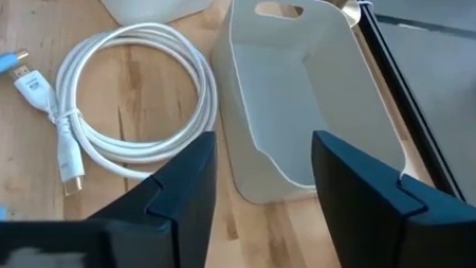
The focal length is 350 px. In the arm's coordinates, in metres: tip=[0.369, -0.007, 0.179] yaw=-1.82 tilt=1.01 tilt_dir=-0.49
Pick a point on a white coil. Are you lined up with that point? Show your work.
White coil: pixel (135, 104)
Where the gripper would land if lowered straight down: (163, 252)
Gap right in the image ~ -0.041 m
Gap up in the image ~ 0.120 m
Image right, in the arm's axes = (cos(yaw), sin(yaw)) = (cos(-1.82), sin(-1.82)) = (-0.247, -0.969)
Image up, in the arm's axes = (-sin(yaw), cos(yaw)) = (0.969, -0.247)
Move = gap right * image right + gap up * image up = -0.041 * (-0.247, -0.969) + 0.120 * (0.969, -0.247) = (0.126, 0.010) m
New position = tip + move = (0.369, -0.007) + (0.126, 0.010) = (0.495, 0.003) m
Distance to move = sqrt(0.126**2 + 0.010**2) = 0.126 m
Lined up (within 0.02 m)? 0.126 >= 0.02, so no
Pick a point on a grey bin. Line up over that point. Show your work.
Grey bin: pixel (299, 83)
Where the gripper would land if lowered straight down: (163, 252)
Gap right in the image ~ 0.137 m
Gap up in the image ~ 0.194 m
Image right, in the arm's axes = (cos(yaw), sin(yaw)) = (cos(-1.82), sin(-1.82)) = (-0.247, -0.969)
Image up, in the arm's axes = (-sin(yaw), cos(yaw)) = (0.969, -0.247)
Move = gap right * image right + gap up * image up = 0.137 * (-0.247, -0.969) + 0.194 * (0.969, -0.247) = (0.154, -0.181) m
New position = tip + move = (0.369, -0.007) + (0.154, -0.181) = (0.523, -0.188) m
Distance to move = sqrt(0.154**2 + (-0.181)**2) = 0.238 m
Lined up already (within 0.02 m)? 0.238 >= 0.02, so no
